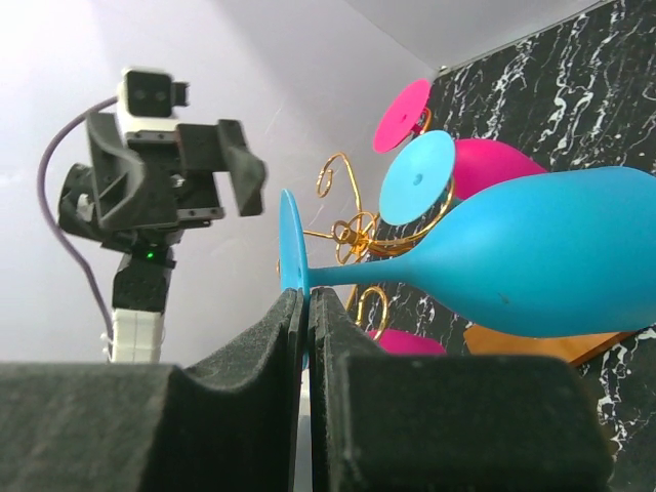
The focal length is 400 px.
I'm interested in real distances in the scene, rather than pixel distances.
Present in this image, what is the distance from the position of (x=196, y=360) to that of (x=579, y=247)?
840 millimetres

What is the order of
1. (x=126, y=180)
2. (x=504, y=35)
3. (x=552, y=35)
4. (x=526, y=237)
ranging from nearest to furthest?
(x=526, y=237) → (x=126, y=180) → (x=552, y=35) → (x=504, y=35)

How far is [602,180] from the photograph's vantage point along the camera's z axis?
0.591 ft

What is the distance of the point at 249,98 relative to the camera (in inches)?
33.55

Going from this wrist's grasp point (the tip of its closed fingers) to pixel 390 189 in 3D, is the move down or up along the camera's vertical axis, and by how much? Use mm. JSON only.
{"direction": "up", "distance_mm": 64}

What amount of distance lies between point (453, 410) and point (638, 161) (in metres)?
0.617

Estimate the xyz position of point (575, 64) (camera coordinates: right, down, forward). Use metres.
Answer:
(0.399, -0.300, 0.645)

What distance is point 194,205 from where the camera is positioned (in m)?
0.372

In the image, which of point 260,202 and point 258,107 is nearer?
point 260,202

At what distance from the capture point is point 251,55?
844 mm

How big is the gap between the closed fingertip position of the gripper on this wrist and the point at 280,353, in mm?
58

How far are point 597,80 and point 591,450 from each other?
738 mm

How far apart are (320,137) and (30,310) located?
67.3 cm

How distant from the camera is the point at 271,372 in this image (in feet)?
0.250

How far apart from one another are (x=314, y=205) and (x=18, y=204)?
0.566 metres

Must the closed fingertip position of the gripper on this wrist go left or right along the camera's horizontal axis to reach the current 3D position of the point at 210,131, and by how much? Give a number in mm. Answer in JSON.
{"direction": "left", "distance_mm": 106}

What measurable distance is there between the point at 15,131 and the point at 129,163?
1.920ft

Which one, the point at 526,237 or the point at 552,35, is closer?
the point at 526,237

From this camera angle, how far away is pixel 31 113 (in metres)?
0.701

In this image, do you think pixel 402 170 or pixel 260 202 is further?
pixel 260 202

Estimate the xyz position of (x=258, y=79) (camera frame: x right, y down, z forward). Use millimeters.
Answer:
(-149, -363, 856)

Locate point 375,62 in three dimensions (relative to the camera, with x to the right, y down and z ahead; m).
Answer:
(0.113, -0.452, 0.964)

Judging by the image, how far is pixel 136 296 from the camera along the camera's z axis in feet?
1.472

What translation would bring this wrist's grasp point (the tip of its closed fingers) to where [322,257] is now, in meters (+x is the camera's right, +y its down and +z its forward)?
(-0.007, 0.002, 0.811)

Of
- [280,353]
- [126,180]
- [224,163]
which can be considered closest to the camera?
[280,353]

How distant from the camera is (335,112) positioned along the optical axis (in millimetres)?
936

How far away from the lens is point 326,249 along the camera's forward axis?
963mm
